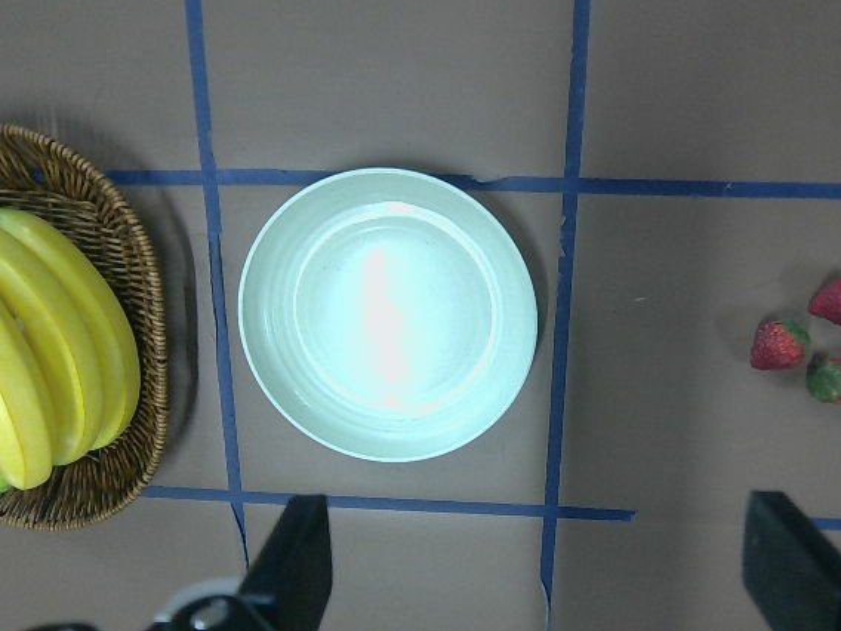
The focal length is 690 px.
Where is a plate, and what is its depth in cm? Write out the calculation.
Pixel: (387, 307)
Edge pixels: (239, 315), (536, 315)
Apparent span = 536 − 239 = 297 px
Actual span ≈ 19.7 cm
Distance from the camera = focal length × actual span / apparent span = 690 × 19.7 / 297 = 45.8 cm
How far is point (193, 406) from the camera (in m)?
0.50
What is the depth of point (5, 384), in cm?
37.7
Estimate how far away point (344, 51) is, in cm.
42.9
